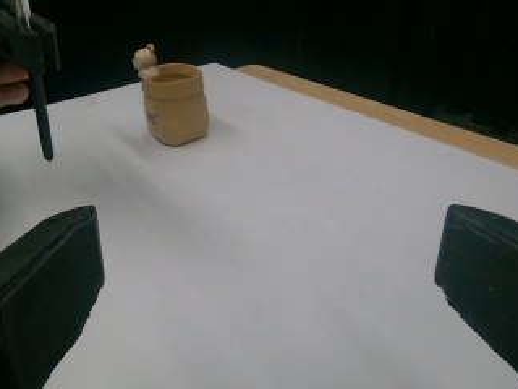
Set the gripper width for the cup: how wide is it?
About 2.7 inches
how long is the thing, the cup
About 4.1 inches
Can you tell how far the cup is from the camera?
About 15.6 inches
